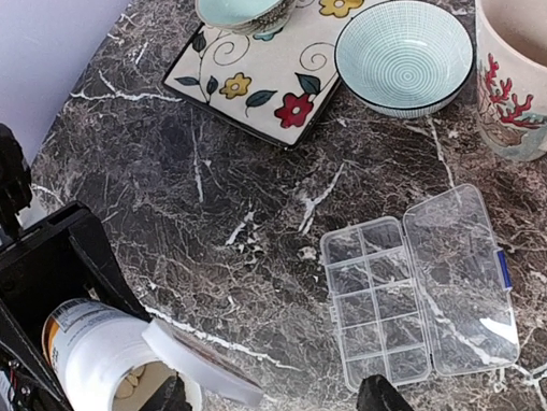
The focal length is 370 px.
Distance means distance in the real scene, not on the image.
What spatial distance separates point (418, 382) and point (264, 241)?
177 mm

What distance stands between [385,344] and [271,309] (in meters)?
0.101

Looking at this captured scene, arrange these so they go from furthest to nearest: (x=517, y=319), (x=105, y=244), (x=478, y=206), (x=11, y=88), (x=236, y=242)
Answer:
(x=11, y=88) > (x=236, y=242) > (x=478, y=206) > (x=517, y=319) > (x=105, y=244)

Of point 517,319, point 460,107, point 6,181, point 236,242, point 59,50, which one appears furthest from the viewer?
point 59,50

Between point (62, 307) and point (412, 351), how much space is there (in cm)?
23.9

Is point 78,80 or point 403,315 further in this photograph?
point 78,80

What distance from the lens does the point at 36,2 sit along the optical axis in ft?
1.453

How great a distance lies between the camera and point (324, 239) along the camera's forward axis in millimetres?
291

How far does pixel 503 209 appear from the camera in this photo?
0.252 meters

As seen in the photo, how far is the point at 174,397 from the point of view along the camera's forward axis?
8.1cm

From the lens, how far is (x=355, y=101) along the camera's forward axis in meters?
0.326

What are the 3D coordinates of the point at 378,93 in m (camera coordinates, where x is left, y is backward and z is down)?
(-0.090, -0.297, -0.096)

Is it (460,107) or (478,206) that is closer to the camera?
(478,206)

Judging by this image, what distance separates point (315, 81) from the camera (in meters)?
0.333

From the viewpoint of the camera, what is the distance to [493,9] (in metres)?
0.175

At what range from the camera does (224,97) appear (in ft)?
1.213

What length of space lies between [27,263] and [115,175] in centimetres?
27.3

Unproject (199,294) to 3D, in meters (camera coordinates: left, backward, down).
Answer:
(0.070, -0.337, 0.084)

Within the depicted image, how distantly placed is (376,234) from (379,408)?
22.1 cm

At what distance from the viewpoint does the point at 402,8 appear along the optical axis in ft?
0.893

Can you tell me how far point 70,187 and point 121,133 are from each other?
11.2 cm

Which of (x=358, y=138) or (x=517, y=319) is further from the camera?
(x=358, y=138)

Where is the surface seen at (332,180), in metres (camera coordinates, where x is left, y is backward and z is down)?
(-0.051, -0.315, -0.022)
